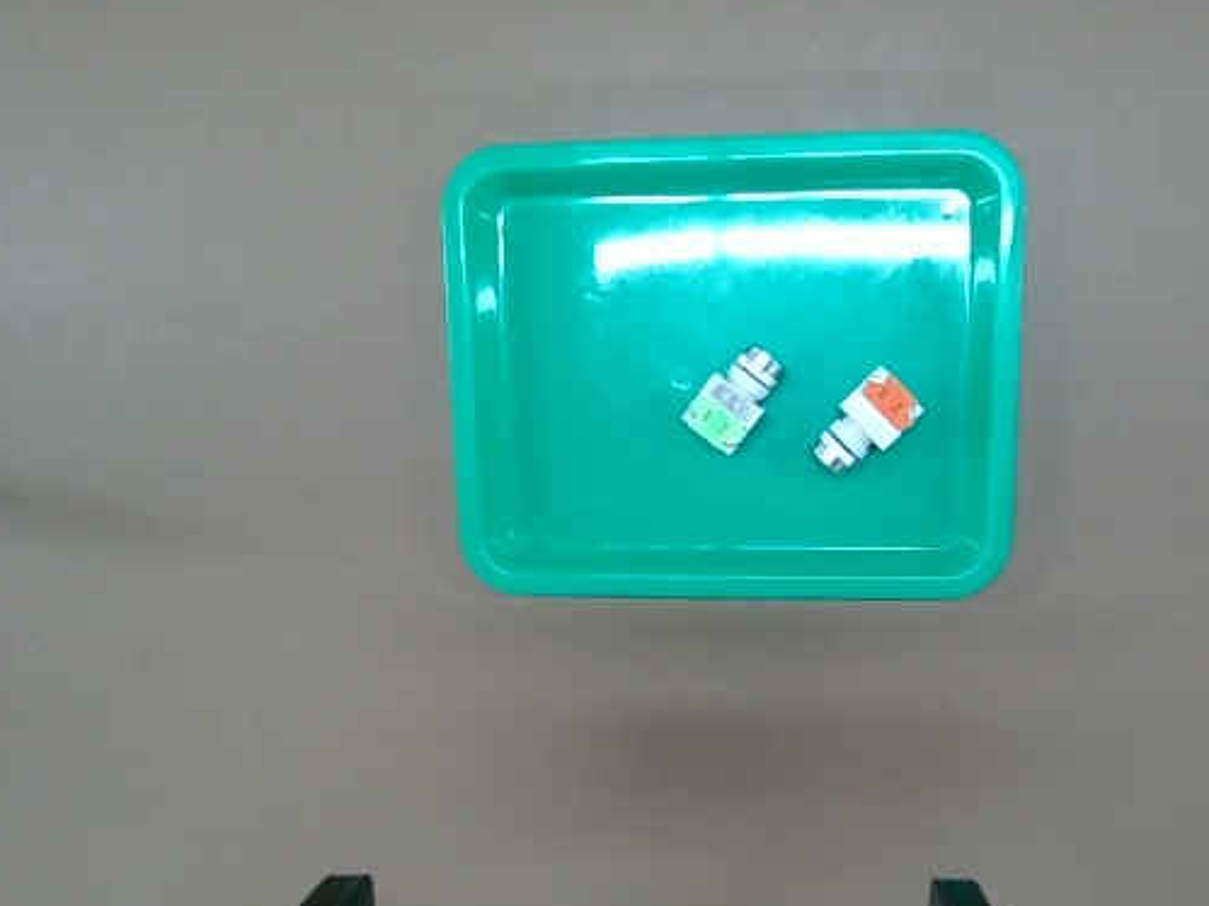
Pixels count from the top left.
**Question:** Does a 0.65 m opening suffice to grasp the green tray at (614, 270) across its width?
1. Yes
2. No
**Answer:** 1

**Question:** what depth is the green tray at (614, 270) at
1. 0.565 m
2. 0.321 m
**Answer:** 1

